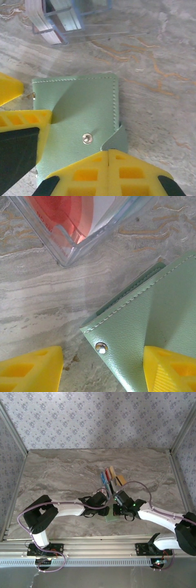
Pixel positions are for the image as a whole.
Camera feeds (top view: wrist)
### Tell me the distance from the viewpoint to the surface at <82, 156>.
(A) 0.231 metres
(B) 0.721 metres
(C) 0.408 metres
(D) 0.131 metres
D

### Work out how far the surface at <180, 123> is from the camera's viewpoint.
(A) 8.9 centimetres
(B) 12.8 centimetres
B

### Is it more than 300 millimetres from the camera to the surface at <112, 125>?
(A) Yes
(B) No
B

